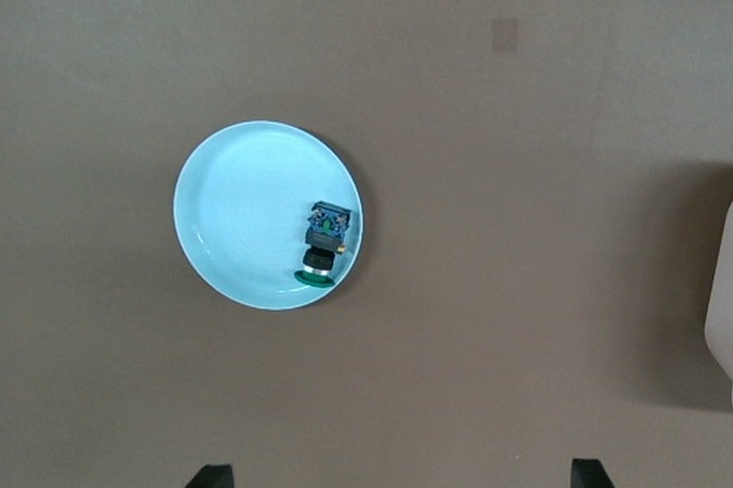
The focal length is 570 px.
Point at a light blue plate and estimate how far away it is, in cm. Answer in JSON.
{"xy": [250, 184], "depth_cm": 55.5}
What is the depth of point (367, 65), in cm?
52.7
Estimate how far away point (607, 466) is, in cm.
61.6
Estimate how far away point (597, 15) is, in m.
0.509
